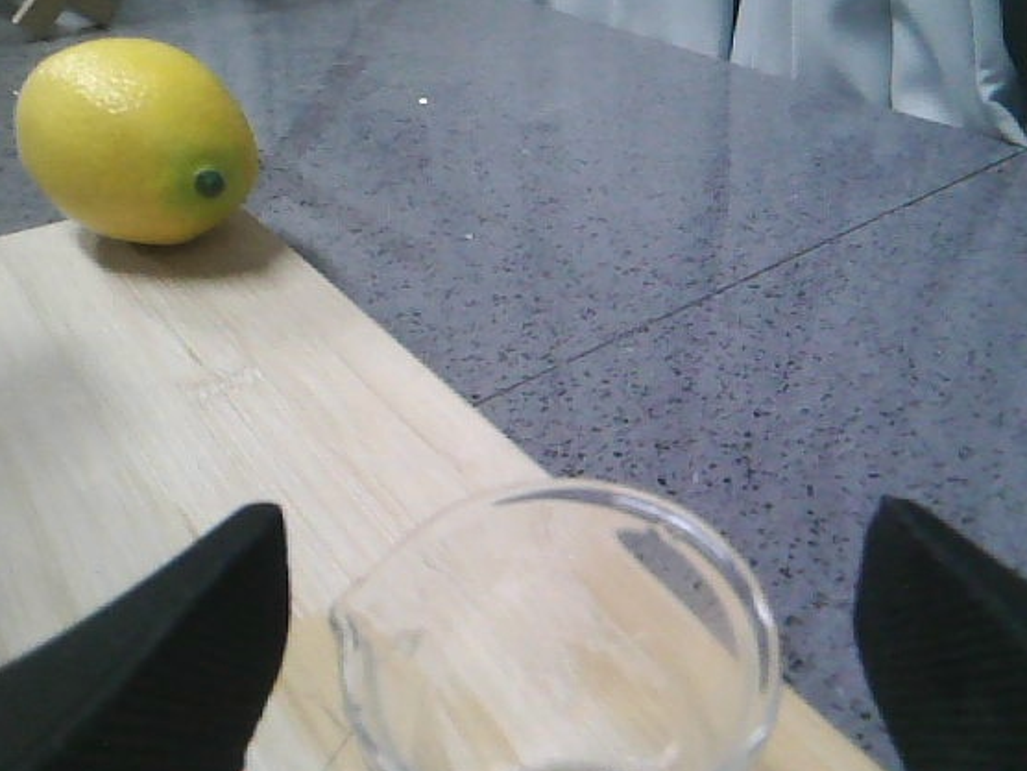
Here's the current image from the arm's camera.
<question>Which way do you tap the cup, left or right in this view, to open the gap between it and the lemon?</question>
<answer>right</answer>
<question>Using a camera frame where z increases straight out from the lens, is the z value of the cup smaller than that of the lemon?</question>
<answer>yes</answer>
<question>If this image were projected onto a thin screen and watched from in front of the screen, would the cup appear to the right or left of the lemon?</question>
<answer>right</answer>
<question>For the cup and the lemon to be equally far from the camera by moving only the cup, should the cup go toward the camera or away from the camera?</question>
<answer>away from the camera</answer>
